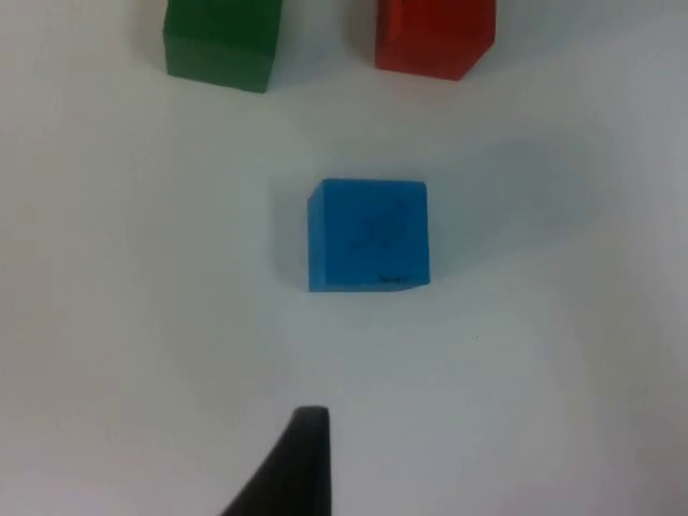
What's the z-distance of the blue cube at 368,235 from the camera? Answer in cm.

30.1cm.

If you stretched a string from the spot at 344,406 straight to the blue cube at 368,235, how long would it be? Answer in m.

0.094m.

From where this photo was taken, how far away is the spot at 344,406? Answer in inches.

13.3in.

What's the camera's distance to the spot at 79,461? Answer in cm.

30.9cm.

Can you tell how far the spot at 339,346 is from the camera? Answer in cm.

34.1cm.

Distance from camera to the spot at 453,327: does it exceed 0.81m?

Nope.

